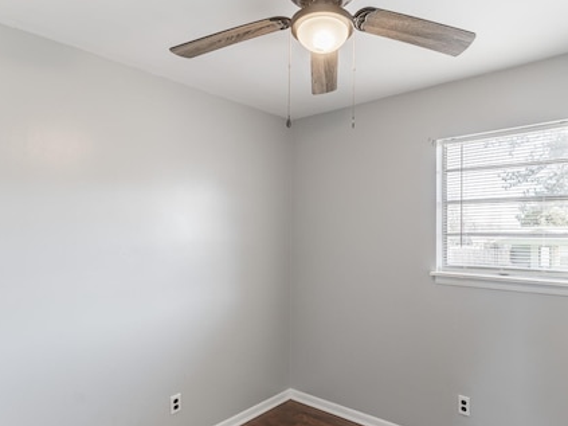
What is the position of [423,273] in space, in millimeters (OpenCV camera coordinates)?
(1014, 438, 2492)

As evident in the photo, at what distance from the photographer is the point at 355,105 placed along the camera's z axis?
2.97 meters

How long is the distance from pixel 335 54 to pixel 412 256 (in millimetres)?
1575

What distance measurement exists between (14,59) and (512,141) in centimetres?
279

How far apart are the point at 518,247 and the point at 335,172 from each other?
153 centimetres

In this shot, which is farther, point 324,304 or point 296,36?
point 324,304

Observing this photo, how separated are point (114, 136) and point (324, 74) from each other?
1.40 m

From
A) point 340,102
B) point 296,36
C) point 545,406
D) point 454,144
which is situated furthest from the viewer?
point 340,102

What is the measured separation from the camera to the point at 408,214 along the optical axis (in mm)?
2598

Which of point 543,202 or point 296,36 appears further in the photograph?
point 543,202

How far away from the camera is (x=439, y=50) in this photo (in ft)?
4.86

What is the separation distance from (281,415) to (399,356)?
3.76ft

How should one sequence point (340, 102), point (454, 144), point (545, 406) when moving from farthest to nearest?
point (340, 102), point (454, 144), point (545, 406)

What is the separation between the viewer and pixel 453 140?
2425 millimetres

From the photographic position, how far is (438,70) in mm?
2277

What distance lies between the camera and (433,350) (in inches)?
94.4

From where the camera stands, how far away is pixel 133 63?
2485 mm

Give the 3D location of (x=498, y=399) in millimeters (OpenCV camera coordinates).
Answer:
(1368, 1188, 2072)

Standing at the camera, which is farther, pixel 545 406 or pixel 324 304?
pixel 324 304

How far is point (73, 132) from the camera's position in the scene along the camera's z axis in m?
2.26

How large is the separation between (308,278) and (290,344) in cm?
66

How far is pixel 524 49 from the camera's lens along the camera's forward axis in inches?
76.8

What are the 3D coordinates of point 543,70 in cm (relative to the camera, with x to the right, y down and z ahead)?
(155, -85, 205)
